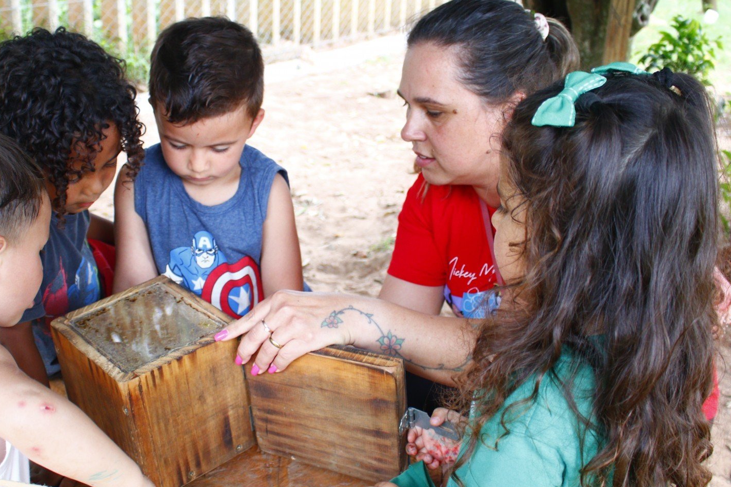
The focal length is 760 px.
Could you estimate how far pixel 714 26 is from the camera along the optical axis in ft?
30.8

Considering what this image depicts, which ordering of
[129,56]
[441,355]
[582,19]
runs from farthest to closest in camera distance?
1. [129,56]
2. [582,19]
3. [441,355]

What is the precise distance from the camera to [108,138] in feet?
5.80

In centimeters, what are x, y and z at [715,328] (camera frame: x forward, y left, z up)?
(135, -60, -15)

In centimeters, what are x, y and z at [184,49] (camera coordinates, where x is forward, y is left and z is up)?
(194, 47, 50)

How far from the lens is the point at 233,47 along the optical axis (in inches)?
78.8

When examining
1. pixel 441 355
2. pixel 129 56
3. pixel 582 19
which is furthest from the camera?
pixel 129 56

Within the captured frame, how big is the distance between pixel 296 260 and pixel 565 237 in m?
1.33

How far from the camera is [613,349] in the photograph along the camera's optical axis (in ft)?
3.68

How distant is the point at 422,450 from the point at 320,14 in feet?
25.9

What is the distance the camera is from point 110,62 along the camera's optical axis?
1.88 metres

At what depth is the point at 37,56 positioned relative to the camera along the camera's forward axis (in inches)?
68.0

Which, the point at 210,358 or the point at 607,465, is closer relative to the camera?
the point at 607,465

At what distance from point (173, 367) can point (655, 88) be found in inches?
36.4

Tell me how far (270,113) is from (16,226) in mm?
5550

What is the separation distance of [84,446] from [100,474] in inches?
2.4

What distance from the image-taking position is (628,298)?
3.64 feet

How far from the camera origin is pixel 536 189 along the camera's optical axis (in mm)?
1134

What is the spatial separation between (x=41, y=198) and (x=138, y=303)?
1.10ft

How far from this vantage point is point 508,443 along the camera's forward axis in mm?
1104

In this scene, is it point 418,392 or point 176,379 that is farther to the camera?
point 418,392

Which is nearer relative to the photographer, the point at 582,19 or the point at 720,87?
the point at 582,19

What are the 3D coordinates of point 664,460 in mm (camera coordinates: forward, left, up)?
(1193, -453, -330)
